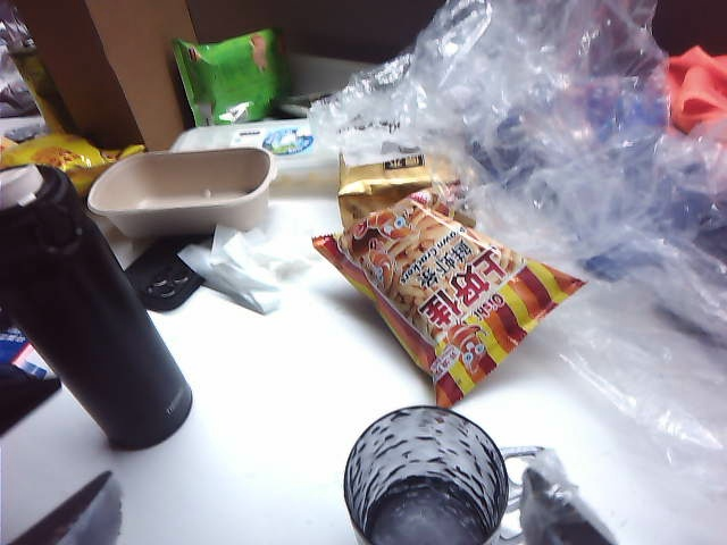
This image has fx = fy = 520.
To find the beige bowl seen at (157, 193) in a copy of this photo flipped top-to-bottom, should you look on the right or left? Left
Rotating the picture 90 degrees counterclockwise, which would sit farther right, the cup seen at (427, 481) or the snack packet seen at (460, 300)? The cup
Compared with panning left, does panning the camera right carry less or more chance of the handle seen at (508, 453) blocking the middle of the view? More
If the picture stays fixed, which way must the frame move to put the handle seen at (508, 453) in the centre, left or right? Right
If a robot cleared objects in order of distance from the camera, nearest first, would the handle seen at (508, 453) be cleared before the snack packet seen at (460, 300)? Yes
